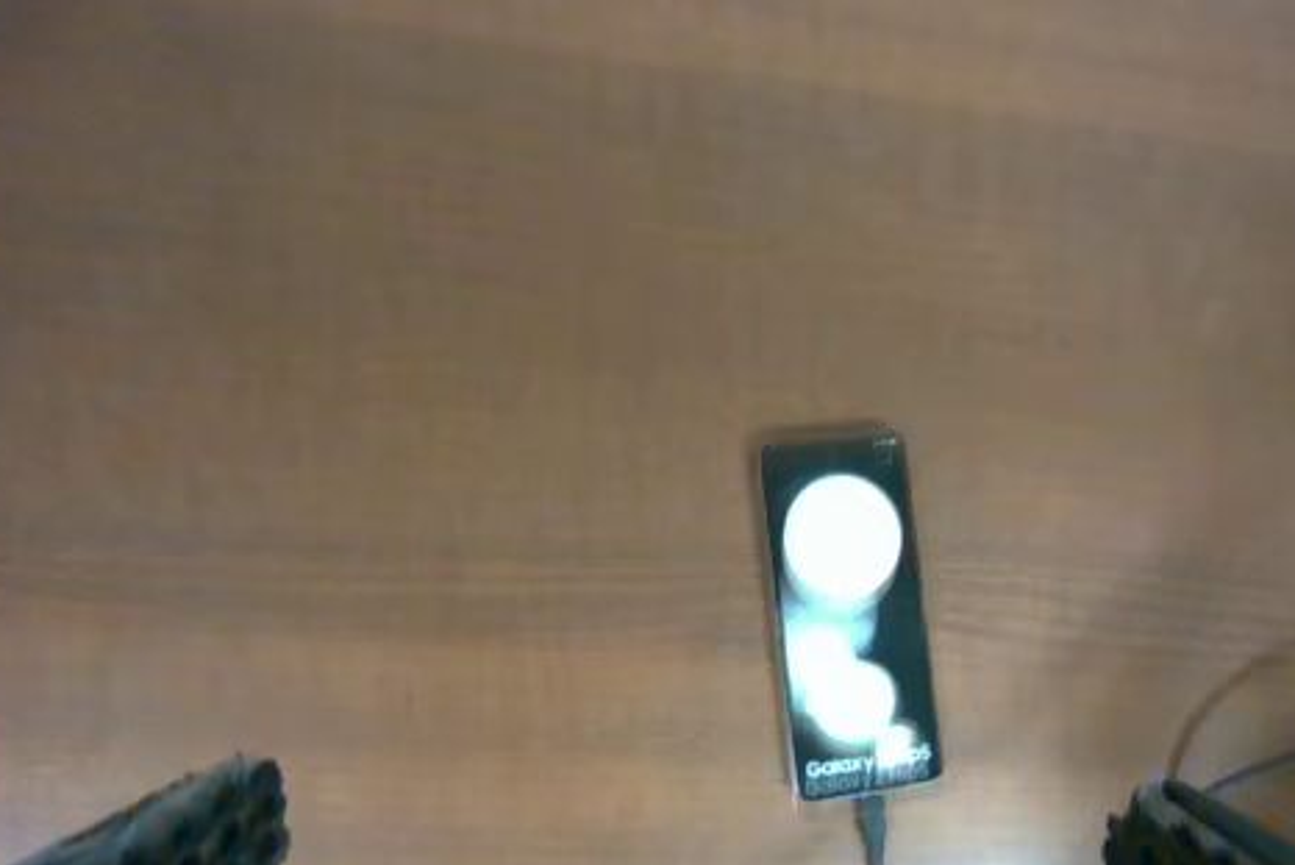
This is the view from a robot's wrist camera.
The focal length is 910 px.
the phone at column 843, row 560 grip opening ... 0.069 m
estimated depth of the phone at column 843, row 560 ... 0.416 m
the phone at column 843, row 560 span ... 0.165 m
